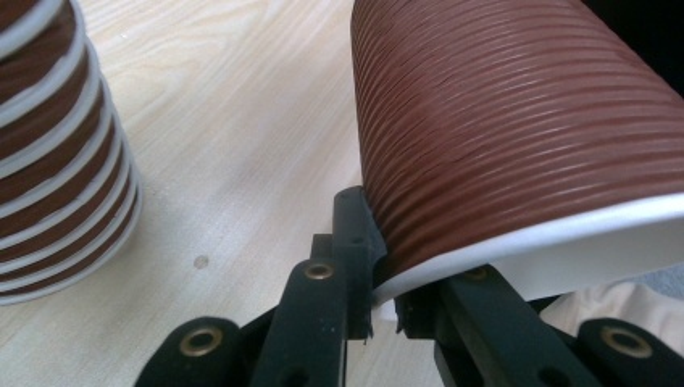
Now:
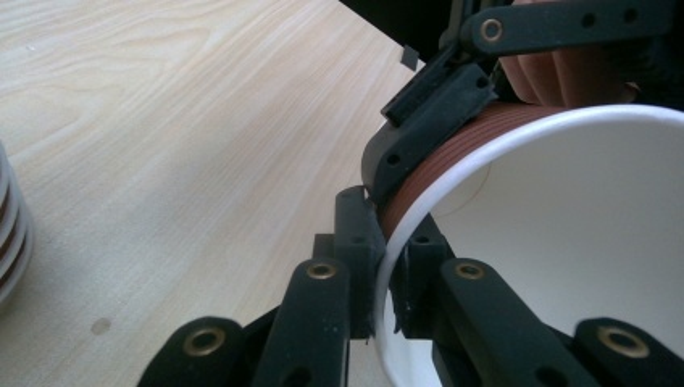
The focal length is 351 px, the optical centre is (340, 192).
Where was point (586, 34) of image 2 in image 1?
moved
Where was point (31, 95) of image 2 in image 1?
[128, 75]
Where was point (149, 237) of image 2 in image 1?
[232, 189]
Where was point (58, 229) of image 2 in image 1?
[160, 183]
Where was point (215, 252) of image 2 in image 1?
[290, 200]
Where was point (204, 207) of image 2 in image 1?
[277, 161]
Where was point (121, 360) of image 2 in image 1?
[220, 289]
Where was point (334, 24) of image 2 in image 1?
out of view
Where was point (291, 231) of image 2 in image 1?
[359, 180]
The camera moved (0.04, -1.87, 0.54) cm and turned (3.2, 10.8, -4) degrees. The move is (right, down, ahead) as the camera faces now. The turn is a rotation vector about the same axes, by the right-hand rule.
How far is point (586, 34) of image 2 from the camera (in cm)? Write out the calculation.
Same point in image 1: it moved, so can't triangulate
Depth: about 8.1 cm
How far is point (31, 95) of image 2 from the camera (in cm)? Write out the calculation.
Same point in image 1: (128, 75)
Lens distortion: small
With the camera's turn undone = (128, 75) rotated by (-3.2, -10.8, 4) degrees = (40, 63)
Disparity in y = 63 - 95 = -32 px
Pixels from centre = 63 - 192 = -129 px
Depth = (focal length * move down - pixels from centre * move ahead) / disparity = (351 * (-1.87) - (-129) * 0.54) / (-32) = (-656.37 - (-69.66)) / (-32) = -586.71 / (-32) = 18.3 cm
